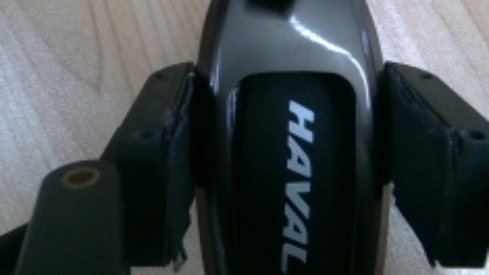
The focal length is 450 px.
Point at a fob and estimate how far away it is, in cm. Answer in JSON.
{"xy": [290, 171], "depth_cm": 8.2}
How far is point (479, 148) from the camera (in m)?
0.066
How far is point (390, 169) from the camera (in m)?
0.087
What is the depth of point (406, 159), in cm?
8.1
